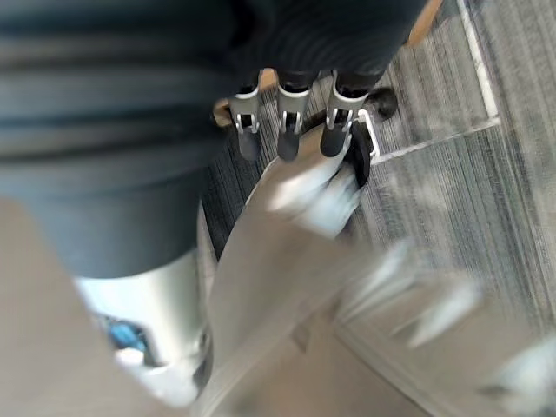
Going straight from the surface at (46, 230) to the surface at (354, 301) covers 14.0 centimetres.
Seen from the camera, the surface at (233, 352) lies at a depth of 14.2 centimetres.
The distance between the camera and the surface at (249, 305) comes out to 15.9 centimetres.
